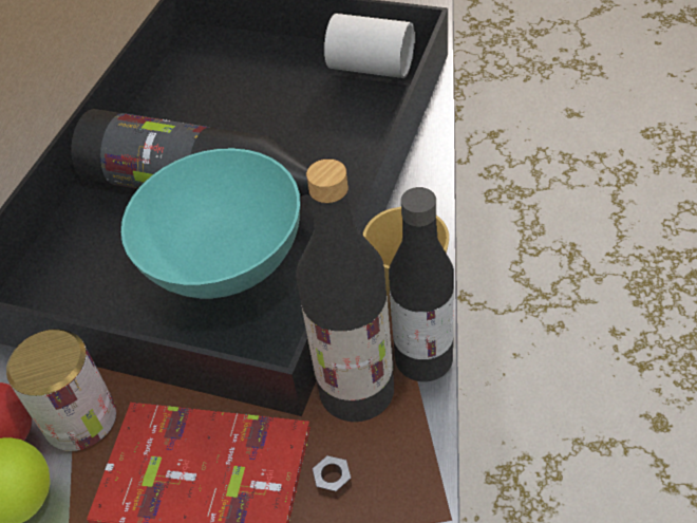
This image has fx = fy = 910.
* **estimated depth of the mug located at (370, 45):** 1.161 metres.
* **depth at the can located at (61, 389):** 0.819 metres.
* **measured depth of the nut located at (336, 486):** 0.829 metres.
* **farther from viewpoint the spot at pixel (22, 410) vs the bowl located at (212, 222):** The bowl located at (212, 222).
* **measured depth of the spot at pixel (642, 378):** 1.608 metres.
